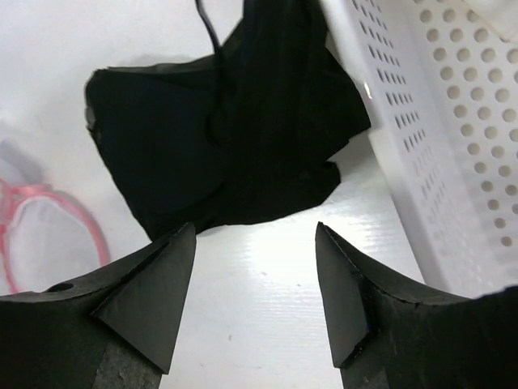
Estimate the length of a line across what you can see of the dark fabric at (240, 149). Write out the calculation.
Real size: about 13.7 cm
Edges: (201, 59), (271, 220)
Apparent size = sqrt((271 - 201)^2 + (220 - 59)^2) = 176 px
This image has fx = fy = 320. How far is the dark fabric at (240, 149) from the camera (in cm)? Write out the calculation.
Distance = focal length * real size / apparent size = 320 * 13.7 / 176 = 24.9 cm
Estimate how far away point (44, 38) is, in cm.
34.0
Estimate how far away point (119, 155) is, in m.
0.268
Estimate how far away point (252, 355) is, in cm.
30.0
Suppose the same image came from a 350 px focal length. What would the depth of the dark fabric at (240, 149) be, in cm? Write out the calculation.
Distance = focal length * real size / apparent size = 350 * 13.7 / 176 = 27.2 cm
